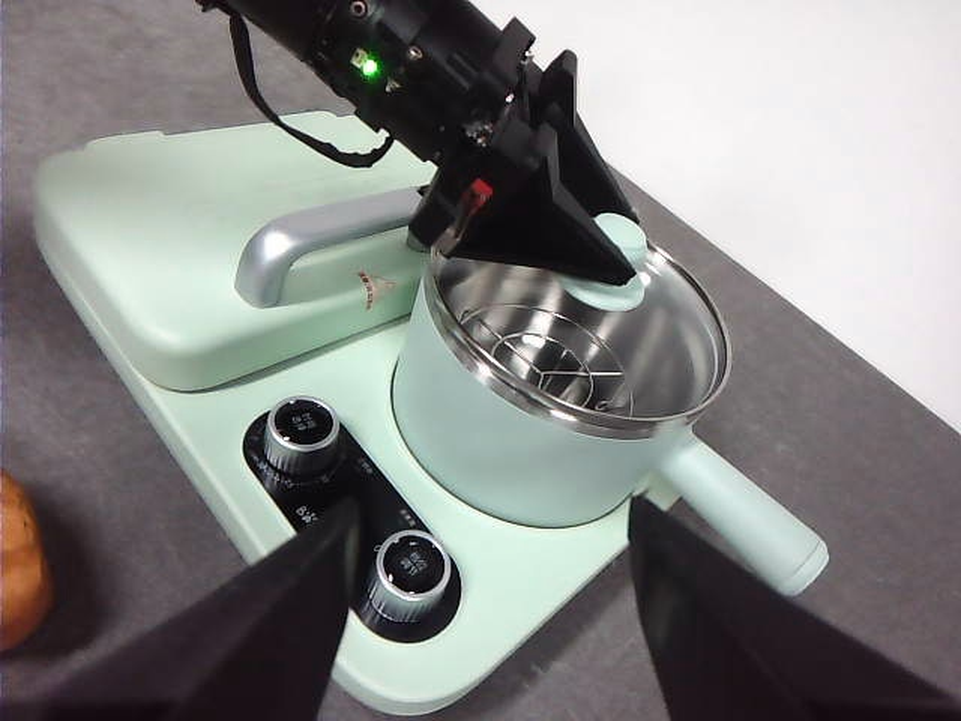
From the fingertips, how would one move along the gripper's axes to arrive at the orange-brown potato at [24, 571] in cm? Answer in a sentence. -> I'd say 18.6 centimetres to the left, 10.4 centimetres down and 11.6 centimetres forward.
Are the gripper fingertips closer than 13 centimetres to the lid at [635, 371]? (Y/N) -> N
